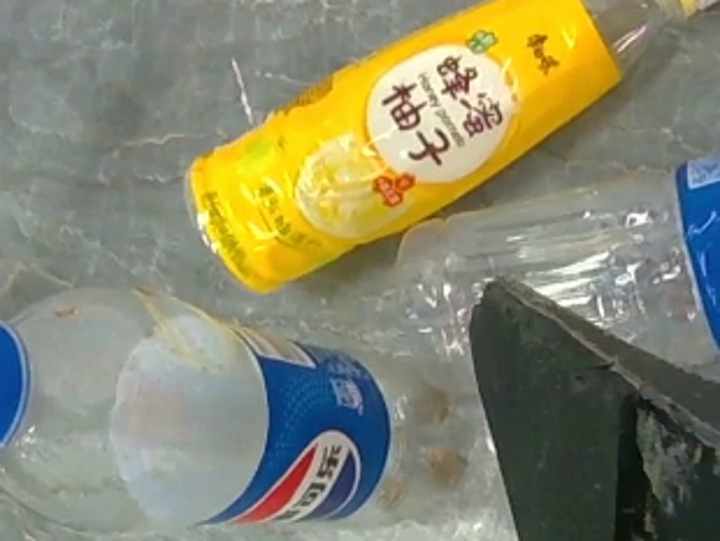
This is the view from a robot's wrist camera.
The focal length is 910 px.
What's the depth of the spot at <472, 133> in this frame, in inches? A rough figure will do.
The spot at <472, 133> sits about 14 inches away.
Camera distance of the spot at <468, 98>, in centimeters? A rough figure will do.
The spot at <468, 98> sits about 34 centimeters away.
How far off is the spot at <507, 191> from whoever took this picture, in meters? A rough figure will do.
0.38 meters or so.
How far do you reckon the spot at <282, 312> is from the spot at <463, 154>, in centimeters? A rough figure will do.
Estimated: 12 centimeters.
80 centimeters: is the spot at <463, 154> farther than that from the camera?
no
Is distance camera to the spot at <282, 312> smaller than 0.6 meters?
yes
